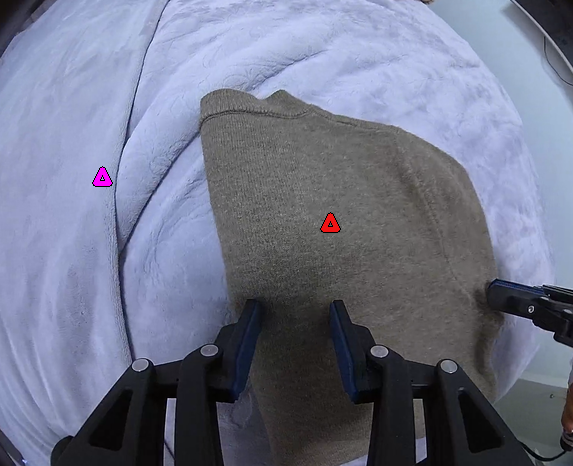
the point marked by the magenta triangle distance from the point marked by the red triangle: 17.9 cm
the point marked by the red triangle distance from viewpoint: 13.7 cm
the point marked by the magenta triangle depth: 14.3 cm
